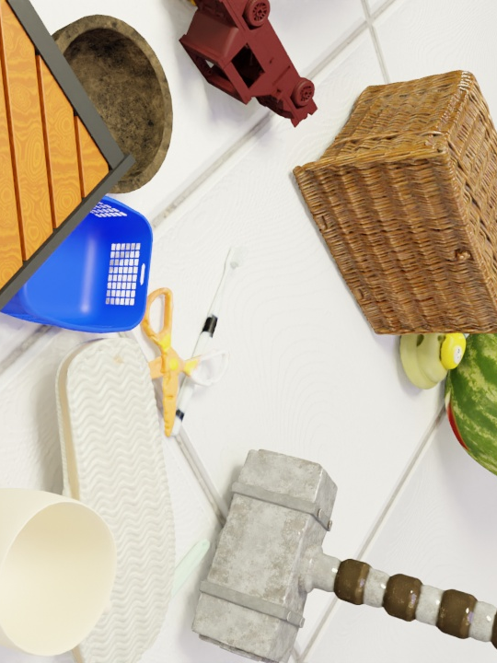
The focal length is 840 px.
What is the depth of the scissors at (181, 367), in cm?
71.1
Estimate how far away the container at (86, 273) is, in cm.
59.7
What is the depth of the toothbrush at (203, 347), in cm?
74.9
